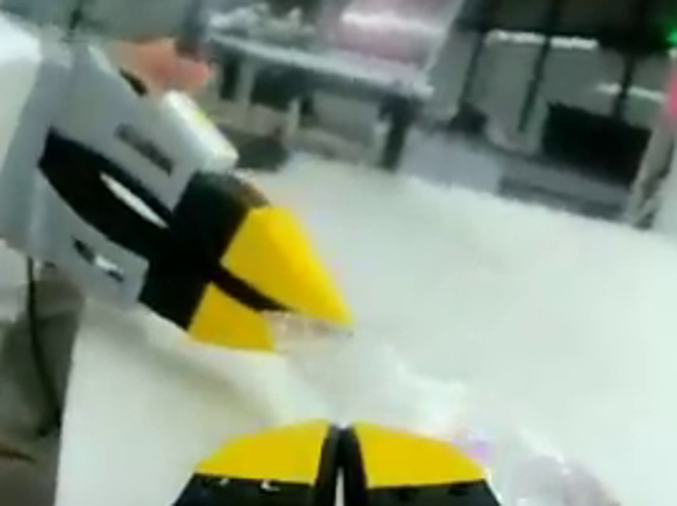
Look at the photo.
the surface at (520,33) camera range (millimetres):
4000
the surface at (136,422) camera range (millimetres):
160
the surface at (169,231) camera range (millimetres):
174
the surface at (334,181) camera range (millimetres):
626
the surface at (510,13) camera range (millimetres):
4080
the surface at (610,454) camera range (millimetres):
212
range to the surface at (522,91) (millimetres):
3999
